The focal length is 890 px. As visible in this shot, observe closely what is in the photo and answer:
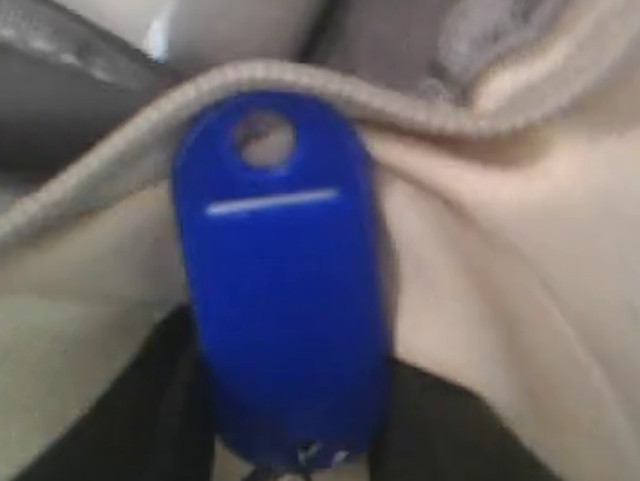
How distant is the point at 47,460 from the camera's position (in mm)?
81

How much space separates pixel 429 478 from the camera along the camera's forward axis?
85mm

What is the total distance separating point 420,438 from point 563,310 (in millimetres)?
26

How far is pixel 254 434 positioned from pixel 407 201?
1.29 inches

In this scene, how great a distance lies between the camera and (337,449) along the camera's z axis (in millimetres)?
109

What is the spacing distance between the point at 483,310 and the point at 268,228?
2.8cm

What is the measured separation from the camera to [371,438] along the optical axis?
4.23 inches

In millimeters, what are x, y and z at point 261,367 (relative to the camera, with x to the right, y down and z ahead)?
(-7, 14, 104)

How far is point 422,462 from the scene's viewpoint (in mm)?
88

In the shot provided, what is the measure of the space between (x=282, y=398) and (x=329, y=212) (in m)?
0.02

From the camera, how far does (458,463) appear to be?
3.31 inches

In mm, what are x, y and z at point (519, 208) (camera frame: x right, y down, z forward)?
(22, -4, 101)

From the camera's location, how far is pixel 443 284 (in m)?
0.11

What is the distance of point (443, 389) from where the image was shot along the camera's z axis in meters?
0.10

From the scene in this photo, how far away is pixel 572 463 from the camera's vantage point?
0.357 feet

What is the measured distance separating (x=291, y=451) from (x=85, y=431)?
1.20 inches

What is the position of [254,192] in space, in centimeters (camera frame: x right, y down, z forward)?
(-0.7, -0.5, 9.5)

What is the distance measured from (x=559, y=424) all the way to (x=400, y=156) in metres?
0.04
